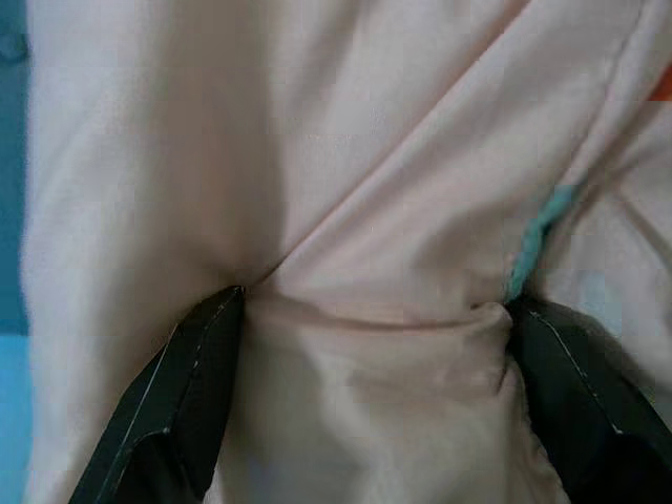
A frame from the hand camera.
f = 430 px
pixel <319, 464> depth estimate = 3.5 in
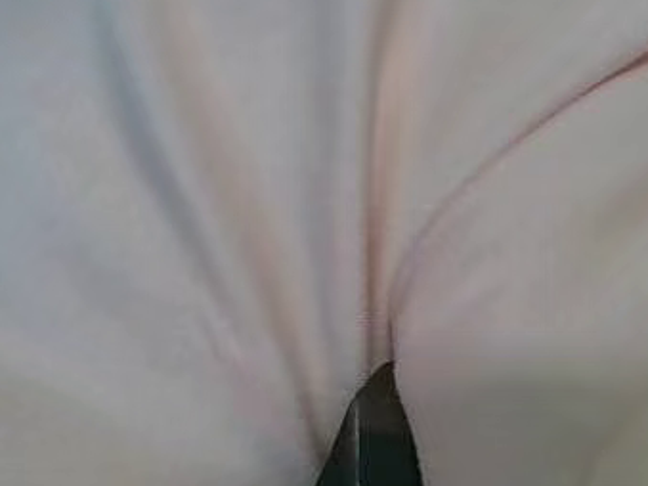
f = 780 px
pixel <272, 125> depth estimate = 4.2 in
